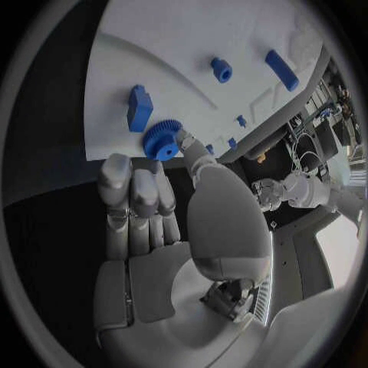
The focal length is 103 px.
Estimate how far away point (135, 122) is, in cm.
6.5
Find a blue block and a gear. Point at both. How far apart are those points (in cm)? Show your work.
Blue block: at (139, 107), depth ≈ 5.7 cm
Gear: at (162, 140), depth ≈ 11.8 cm
Offset across the image ≈ 0.4 cm
Depth offset = 11.8 − 5.7 = 6.1 cm
Straight-line distance = √(offset across the image² + depth offset²) = √(0.4² + 6.1²) = 6.1 cm
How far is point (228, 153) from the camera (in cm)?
40.8
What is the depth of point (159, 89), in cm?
7.5
